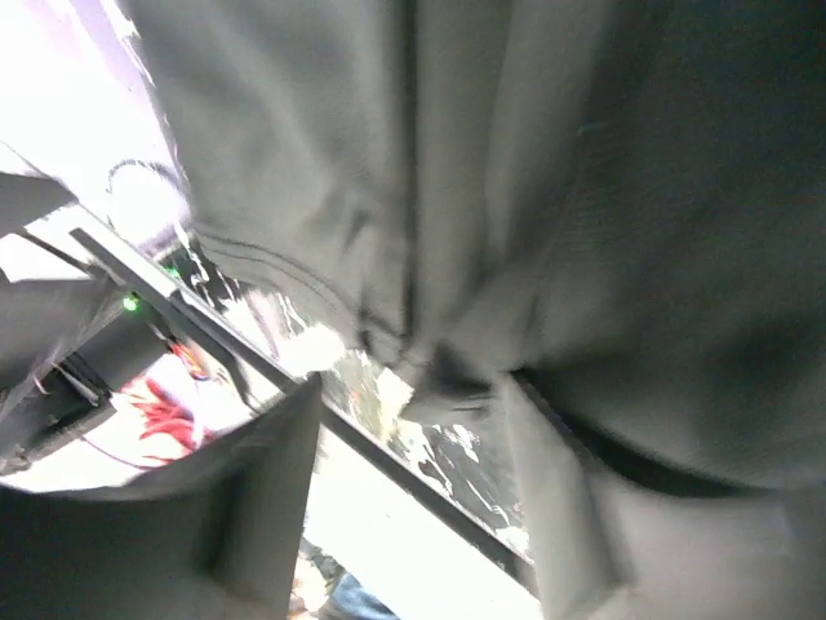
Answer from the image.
1. Are my finger tips less than 100mm off from the hem seen at (x=291, y=268)?
[1] No
[2] Yes
2
